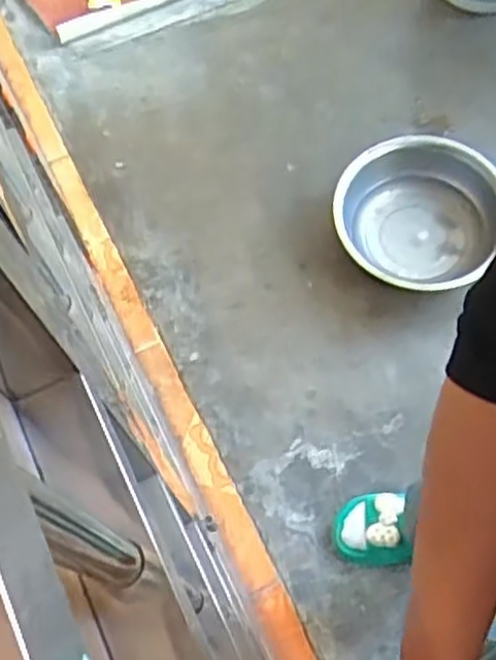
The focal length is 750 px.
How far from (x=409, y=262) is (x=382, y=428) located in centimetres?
36.5

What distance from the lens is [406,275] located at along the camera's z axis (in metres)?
1.523

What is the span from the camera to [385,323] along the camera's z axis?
1474mm

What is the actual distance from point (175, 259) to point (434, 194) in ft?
1.802

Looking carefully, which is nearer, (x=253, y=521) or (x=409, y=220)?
(x=253, y=521)

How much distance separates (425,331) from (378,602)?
51.4 cm

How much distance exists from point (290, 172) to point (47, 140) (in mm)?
536

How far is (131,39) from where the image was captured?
5.939ft

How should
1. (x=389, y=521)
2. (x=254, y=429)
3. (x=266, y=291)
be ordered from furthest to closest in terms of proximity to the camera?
(x=266, y=291)
(x=254, y=429)
(x=389, y=521)

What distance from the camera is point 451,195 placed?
5.000 feet

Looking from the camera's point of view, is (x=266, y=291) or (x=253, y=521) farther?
(x=266, y=291)

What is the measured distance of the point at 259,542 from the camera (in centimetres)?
131.0

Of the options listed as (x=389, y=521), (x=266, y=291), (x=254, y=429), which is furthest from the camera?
(x=266, y=291)

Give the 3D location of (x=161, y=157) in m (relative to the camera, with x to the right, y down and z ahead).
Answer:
(-0.194, -0.388, 1.704)

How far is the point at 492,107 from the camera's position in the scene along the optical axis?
68.45 inches

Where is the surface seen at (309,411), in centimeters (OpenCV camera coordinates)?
(11.7, 15.4, 139.6)

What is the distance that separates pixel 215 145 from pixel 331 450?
76.2cm

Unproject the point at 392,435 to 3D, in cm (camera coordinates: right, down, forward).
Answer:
(26.6, 19.5, 136.3)

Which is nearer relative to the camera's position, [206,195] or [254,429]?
[254,429]

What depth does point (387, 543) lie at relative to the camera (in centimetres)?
123.4

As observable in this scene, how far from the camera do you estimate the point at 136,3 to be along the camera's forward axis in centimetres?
182.4

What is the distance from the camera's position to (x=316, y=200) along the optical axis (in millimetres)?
1629

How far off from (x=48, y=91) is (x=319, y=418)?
0.988 m
